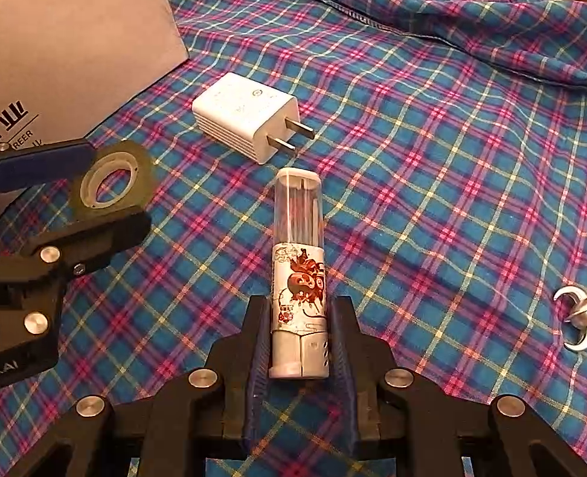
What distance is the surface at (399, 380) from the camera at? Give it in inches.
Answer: Approximately 3.0 inches
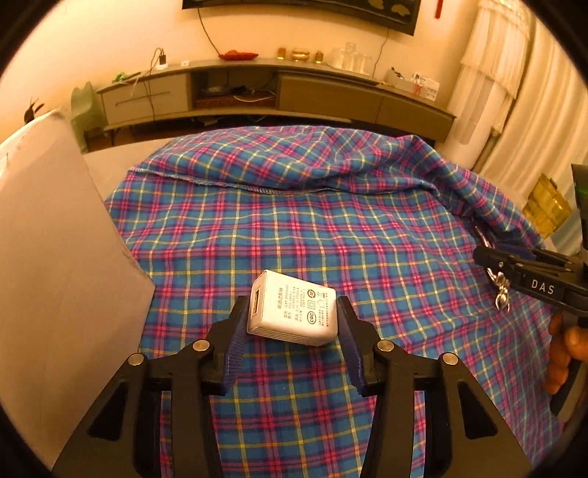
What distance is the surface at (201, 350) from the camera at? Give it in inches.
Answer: Approximately 2.8 inches
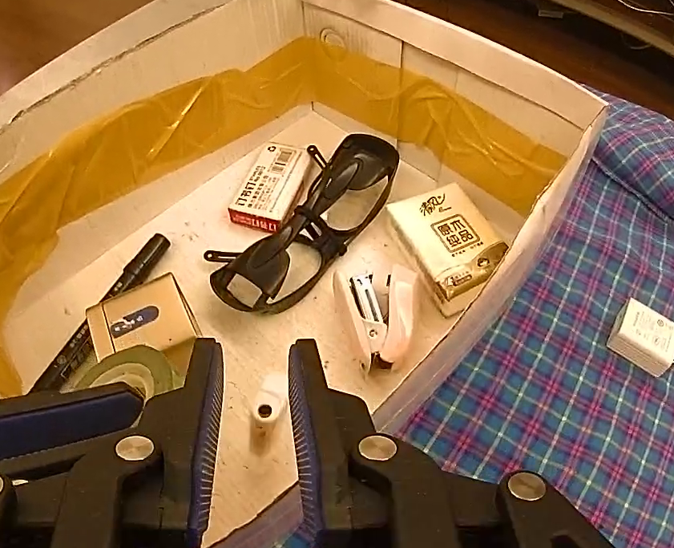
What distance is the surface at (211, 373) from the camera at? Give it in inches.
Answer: Approximately 4.0 inches
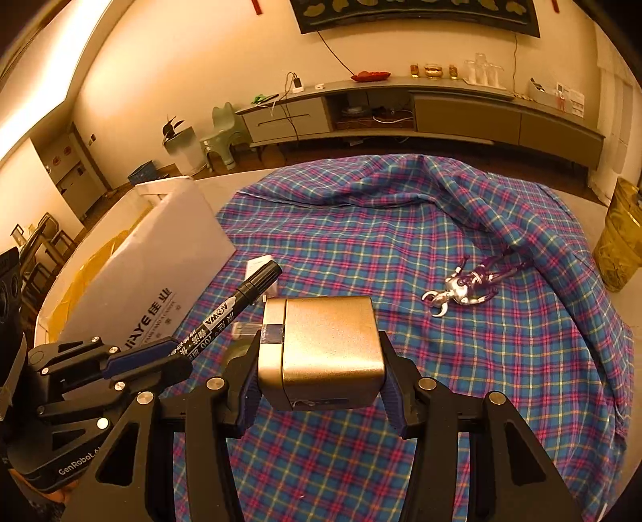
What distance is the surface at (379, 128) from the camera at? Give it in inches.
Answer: Approximately 47.6 inches
